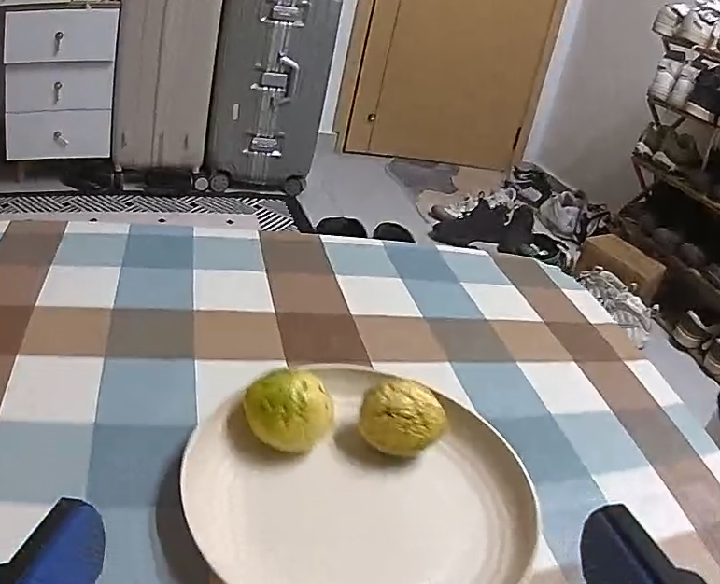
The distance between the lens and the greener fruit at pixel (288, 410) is 30.8 centimeters.
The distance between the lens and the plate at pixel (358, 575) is 26.8 centimeters.
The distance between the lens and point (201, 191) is 178.0 centimeters.
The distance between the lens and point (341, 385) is 37.3 centimeters.
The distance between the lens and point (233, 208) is 170.3 centimeters.
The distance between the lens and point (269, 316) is 46.0 centimeters.
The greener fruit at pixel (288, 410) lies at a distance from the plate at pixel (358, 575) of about 9.7 centimeters.
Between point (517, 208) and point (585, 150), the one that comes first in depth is point (517, 208).
